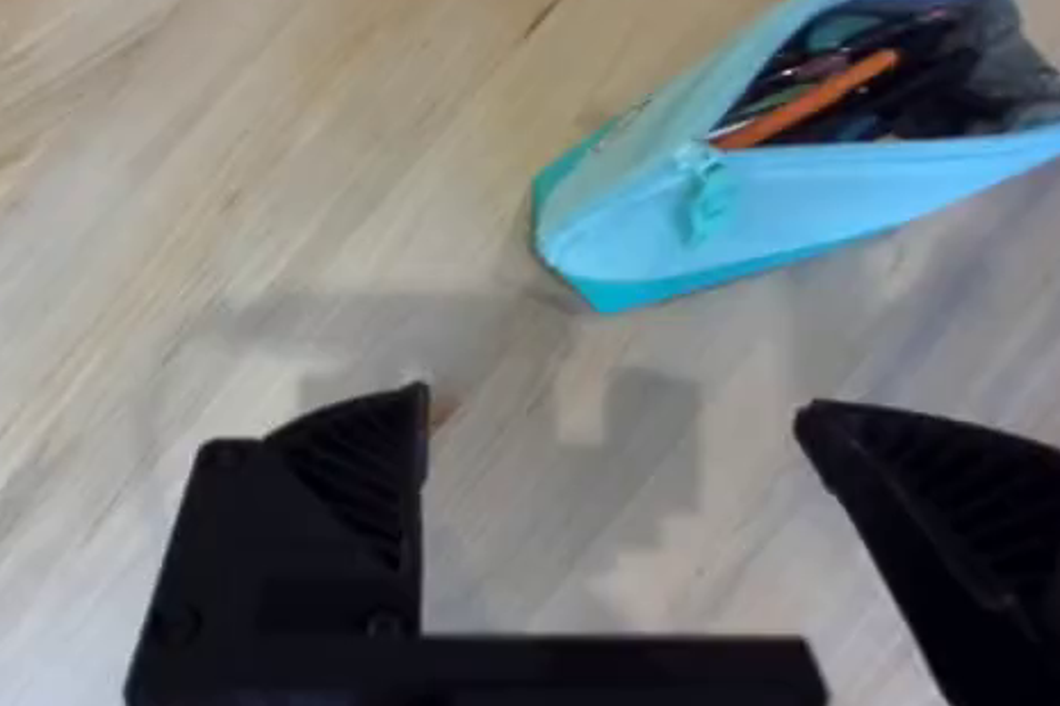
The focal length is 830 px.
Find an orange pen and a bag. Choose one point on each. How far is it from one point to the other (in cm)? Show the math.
Orange pen: at (778, 121), depth ~ 36.7 cm
Bag: at (671, 215), depth ~ 33.6 cm
Offset across the image ~ 7.3 cm
Depth offset = 36.7 - 33.6 = 3.1 cm
Straight-line distance = sqrt(offset across the image**2 + depth offset**2) = sqrt(7.3**2 + 3.1**2) = 7.9 cm
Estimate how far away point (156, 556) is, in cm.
38.7
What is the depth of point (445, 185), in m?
0.40
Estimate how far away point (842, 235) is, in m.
0.38
